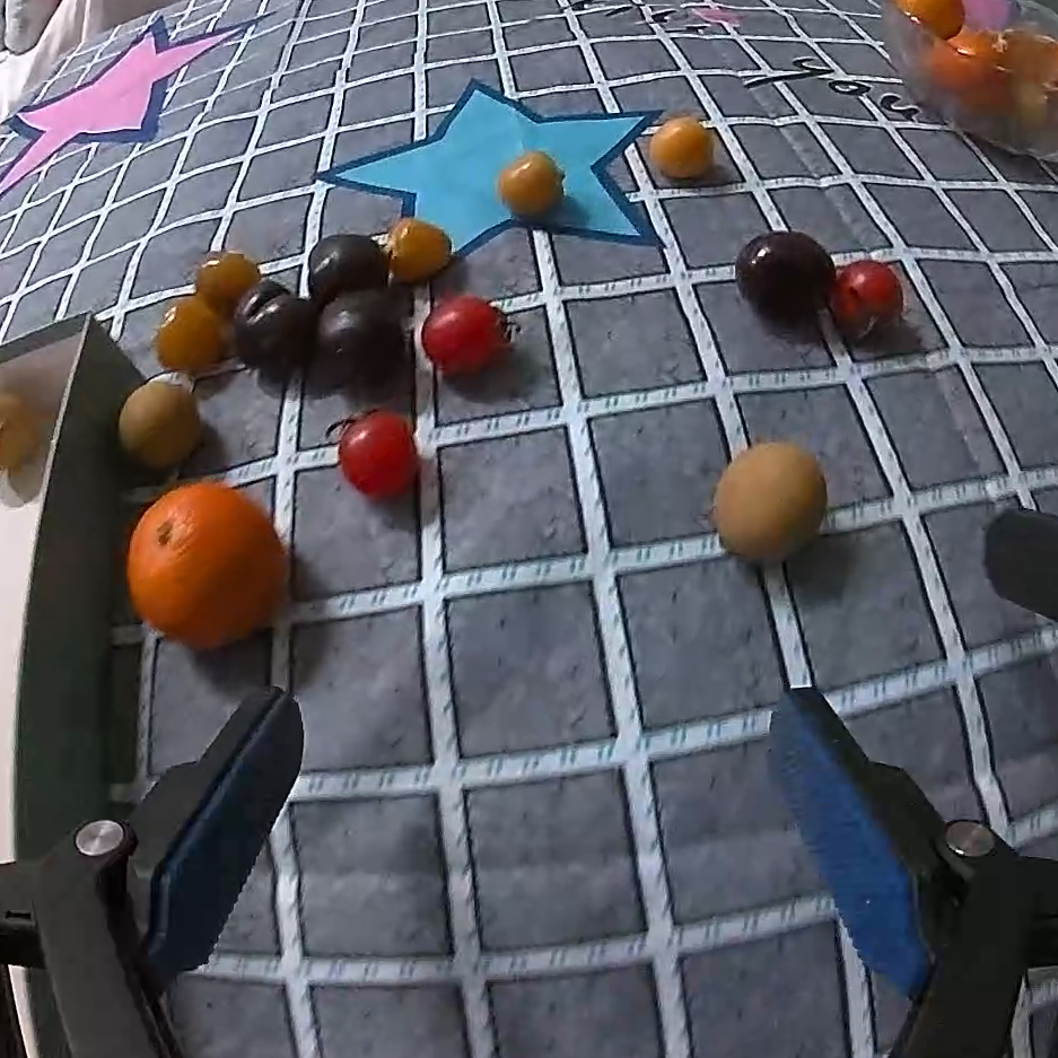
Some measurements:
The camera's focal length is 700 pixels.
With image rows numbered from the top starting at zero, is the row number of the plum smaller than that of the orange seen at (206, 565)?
yes
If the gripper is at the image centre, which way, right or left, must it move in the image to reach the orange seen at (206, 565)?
left
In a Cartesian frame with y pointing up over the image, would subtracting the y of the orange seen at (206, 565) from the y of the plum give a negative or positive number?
positive
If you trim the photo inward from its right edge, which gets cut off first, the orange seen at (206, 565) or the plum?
the plum
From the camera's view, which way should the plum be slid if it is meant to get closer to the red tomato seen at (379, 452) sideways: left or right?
left
